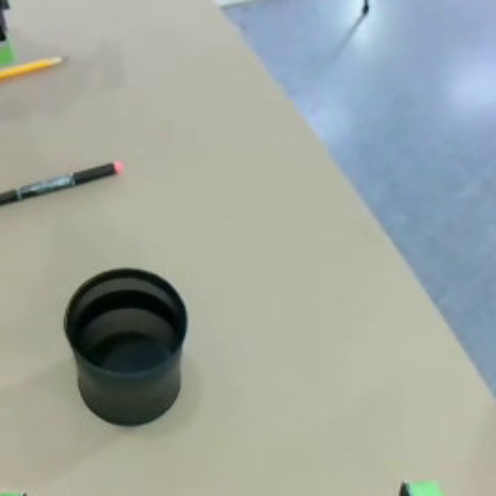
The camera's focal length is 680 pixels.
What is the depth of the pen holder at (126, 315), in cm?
51.6
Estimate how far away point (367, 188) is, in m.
1.901
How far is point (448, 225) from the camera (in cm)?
186.4
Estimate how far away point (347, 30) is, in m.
2.273
